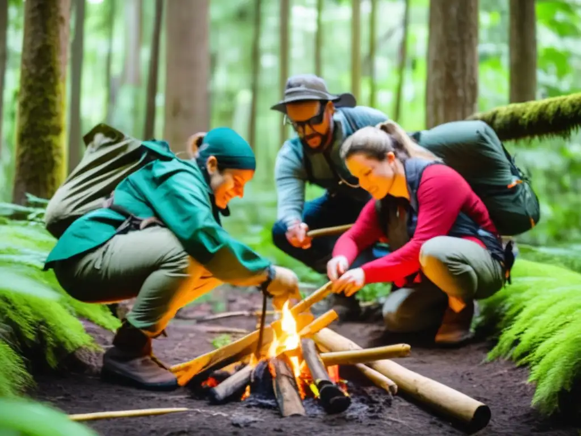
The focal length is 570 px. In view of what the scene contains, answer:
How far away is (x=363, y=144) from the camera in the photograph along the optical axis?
136 inches

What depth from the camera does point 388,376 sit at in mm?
3018

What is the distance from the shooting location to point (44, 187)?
4617 mm

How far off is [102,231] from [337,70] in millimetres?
15387

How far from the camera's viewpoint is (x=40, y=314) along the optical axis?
3020 millimetres

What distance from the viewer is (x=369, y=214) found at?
4.04m

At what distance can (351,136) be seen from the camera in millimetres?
3531

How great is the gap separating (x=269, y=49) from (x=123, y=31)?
5.43m

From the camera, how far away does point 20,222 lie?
4.08 metres

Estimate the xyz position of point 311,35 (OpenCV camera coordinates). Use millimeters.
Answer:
(661, -5670, 17781)

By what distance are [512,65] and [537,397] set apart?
495cm

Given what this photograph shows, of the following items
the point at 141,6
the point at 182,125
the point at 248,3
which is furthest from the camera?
the point at 141,6

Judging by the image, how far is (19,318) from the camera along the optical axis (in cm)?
284

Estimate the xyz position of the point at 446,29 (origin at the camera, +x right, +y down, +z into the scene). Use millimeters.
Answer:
(1473, -1772, 5391)

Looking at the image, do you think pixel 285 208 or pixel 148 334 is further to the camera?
pixel 285 208

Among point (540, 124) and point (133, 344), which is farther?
point (540, 124)

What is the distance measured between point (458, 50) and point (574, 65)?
10979 mm

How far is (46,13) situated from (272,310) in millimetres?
3021

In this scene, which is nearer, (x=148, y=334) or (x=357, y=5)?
(x=148, y=334)

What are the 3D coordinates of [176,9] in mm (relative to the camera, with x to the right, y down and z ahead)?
(-1285, -2355, 6461)

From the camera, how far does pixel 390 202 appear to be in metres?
3.89

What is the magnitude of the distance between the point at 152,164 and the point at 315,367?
1.39m

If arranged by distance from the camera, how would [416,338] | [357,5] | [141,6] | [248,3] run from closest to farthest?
[416,338] < [357,5] < [248,3] < [141,6]
